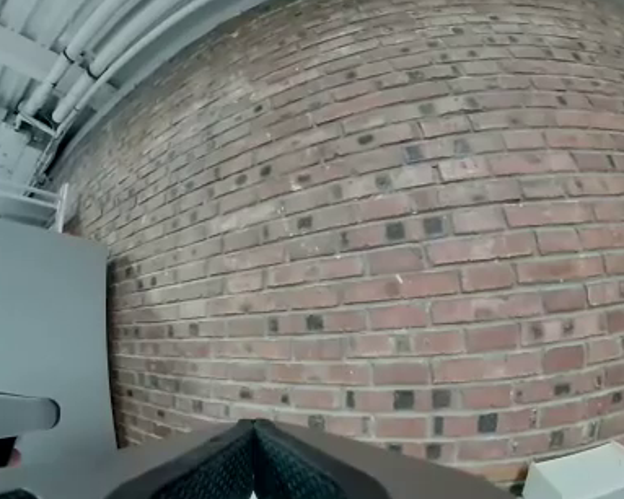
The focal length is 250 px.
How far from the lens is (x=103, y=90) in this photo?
110.1 centimetres

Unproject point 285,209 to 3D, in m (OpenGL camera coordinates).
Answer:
(-0.063, 0.101, -0.624)

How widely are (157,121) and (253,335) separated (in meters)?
0.999

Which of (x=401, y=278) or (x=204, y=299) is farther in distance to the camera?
(x=204, y=299)

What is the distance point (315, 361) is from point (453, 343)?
292 millimetres

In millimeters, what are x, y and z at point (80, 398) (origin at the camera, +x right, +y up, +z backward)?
(-735, -461, -474)

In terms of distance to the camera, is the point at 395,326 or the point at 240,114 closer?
the point at 395,326

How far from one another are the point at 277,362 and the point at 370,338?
0.728 feet

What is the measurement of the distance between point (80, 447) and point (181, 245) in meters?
0.782

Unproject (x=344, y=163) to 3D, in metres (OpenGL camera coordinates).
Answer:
(0.081, 0.207, -0.610)

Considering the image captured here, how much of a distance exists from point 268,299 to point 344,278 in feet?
0.621

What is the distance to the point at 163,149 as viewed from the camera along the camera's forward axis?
0.843 metres

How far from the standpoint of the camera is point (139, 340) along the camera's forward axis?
0.677 metres

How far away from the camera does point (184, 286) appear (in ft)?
2.182

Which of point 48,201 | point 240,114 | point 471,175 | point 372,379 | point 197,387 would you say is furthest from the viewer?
point 48,201

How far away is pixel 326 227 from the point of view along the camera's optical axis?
58.3 centimetres

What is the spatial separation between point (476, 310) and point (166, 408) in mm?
886

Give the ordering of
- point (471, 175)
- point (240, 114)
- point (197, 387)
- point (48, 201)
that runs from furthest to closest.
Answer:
1. point (48, 201)
2. point (240, 114)
3. point (197, 387)
4. point (471, 175)

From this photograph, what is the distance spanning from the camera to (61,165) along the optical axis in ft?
4.319

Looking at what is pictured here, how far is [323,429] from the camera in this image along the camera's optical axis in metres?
0.468

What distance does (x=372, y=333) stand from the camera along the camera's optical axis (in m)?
0.502

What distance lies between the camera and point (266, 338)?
0.560 m
